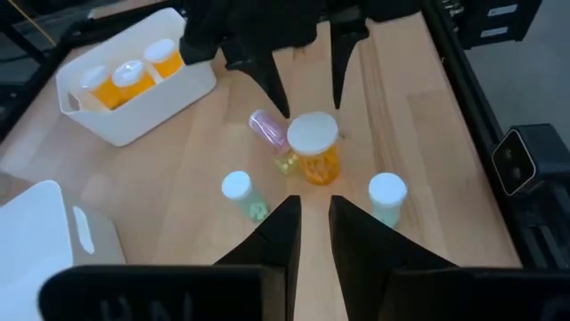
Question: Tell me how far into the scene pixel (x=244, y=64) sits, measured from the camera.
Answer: 23.8 centimeters.

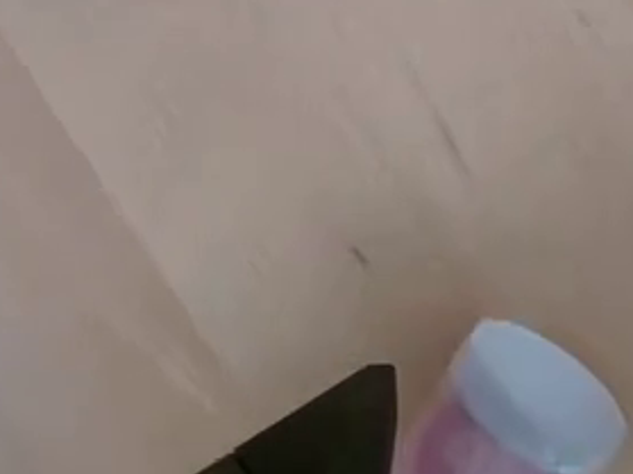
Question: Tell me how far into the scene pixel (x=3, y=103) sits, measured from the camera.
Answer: 14.8 centimeters.

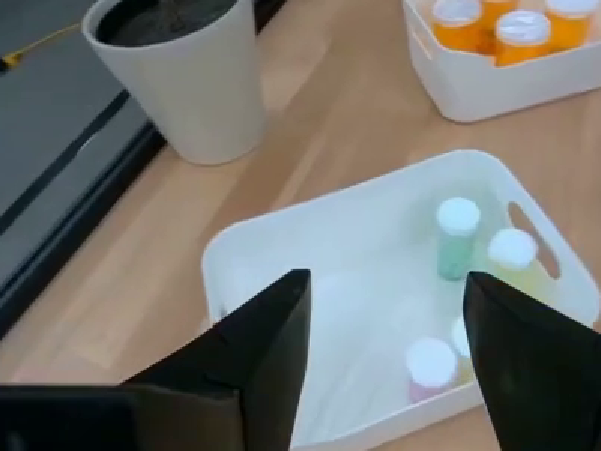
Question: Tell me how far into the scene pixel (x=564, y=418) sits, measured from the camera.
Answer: 6.5 centimeters.

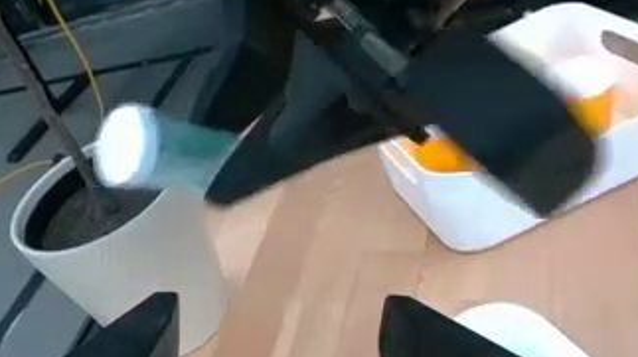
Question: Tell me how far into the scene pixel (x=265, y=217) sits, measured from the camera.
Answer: 58.1 centimeters.

